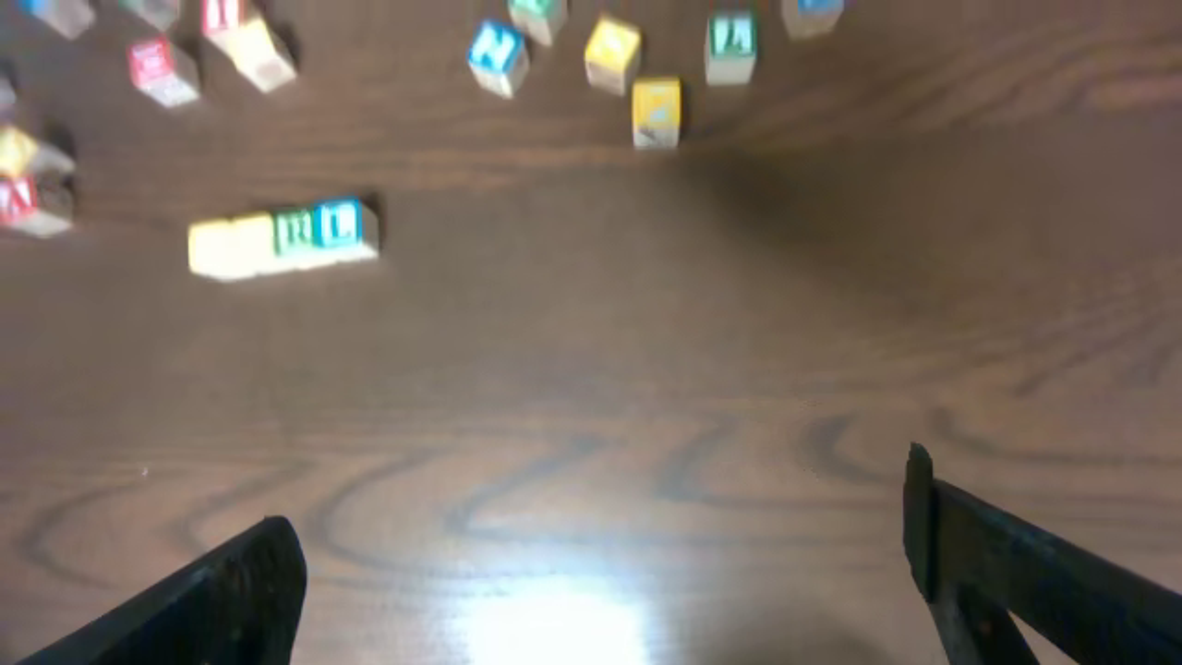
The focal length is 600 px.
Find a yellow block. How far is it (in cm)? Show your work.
Pixel: (614, 45)
Endpoints: (591, 38), (635, 53)
Size in the image = sqrt((635 - 591)^2 + (53 - 38)^2) = 46 px
Real size: about 3.1 cm
Depth = focal length * real size / size in the image = 600 * 3.1 / 46 = 40.4 cm
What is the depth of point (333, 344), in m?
0.41
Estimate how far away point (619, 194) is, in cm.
41.0
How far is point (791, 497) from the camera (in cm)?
37.1
